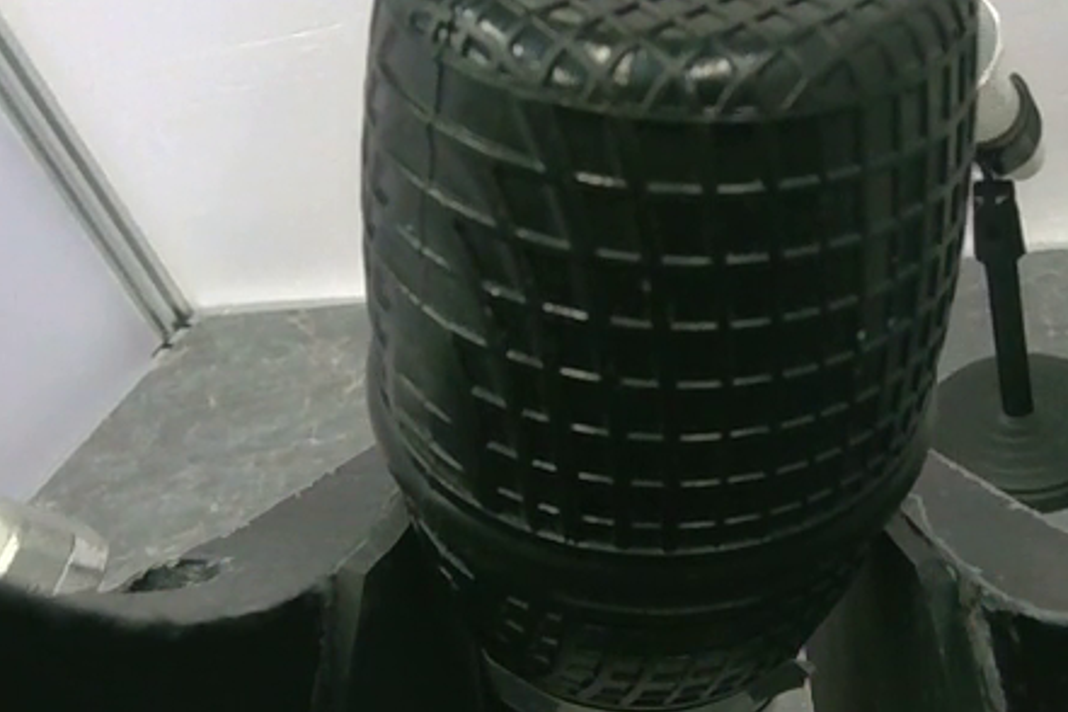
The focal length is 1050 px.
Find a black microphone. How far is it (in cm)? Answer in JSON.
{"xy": [676, 59], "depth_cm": 5.6}
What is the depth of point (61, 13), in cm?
85.6
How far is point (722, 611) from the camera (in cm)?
7.6
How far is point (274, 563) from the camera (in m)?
0.077
